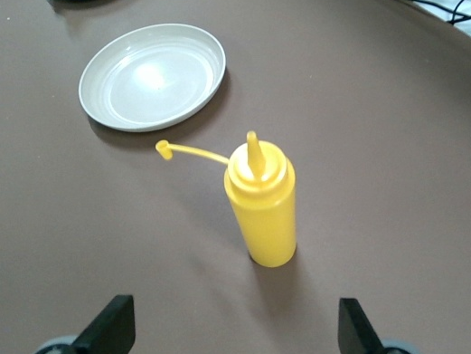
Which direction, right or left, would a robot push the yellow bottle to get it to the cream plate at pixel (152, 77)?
left
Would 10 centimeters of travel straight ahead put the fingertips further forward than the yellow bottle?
yes
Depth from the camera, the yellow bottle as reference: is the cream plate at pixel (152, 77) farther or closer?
farther
